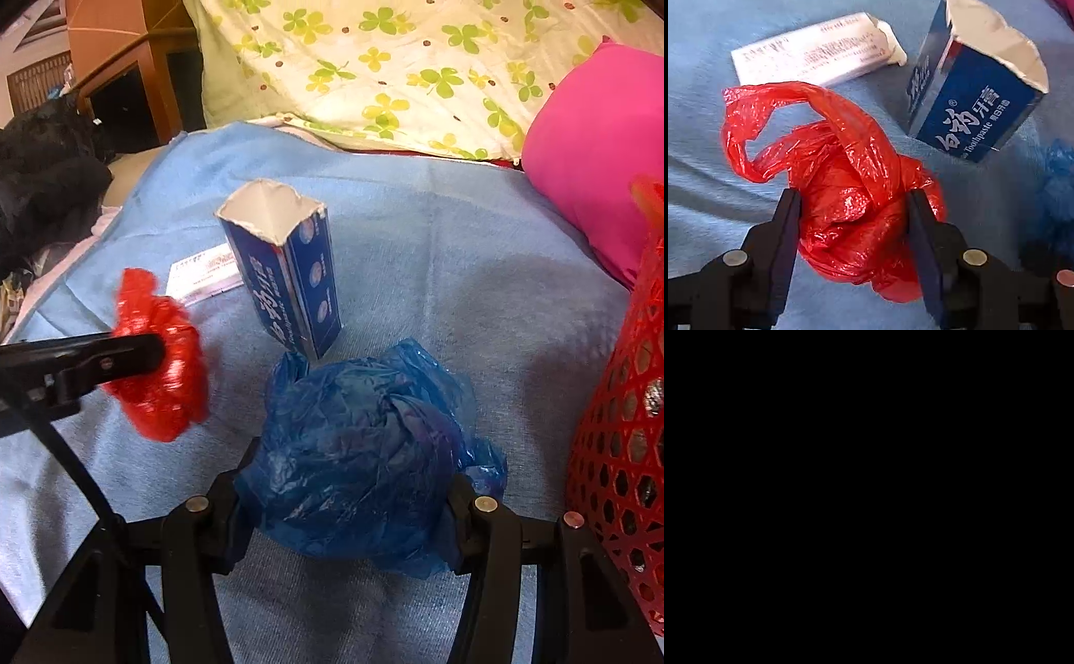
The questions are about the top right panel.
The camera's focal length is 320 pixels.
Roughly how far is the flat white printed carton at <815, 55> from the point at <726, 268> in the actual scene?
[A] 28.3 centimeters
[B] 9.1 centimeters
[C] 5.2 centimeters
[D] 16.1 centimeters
[D] 16.1 centimeters
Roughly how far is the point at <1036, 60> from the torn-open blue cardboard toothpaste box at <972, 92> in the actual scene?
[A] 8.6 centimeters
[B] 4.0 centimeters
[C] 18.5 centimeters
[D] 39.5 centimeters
[B] 4.0 centimeters
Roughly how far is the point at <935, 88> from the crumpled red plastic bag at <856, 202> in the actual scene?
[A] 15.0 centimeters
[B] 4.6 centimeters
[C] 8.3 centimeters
[C] 8.3 centimeters
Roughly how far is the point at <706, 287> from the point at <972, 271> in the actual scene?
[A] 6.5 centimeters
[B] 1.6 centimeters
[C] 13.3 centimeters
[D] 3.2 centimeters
[A] 6.5 centimeters
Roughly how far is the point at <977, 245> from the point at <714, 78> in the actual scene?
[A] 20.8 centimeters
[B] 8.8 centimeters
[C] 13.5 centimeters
[A] 20.8 centimeters
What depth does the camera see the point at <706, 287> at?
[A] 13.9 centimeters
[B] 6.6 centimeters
[B] 6.6 centimeters
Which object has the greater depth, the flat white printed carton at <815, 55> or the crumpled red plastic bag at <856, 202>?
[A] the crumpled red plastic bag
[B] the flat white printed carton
[B] the flat white printed carton
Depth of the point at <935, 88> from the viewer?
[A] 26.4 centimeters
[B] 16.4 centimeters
[B] 16.4 centimeters
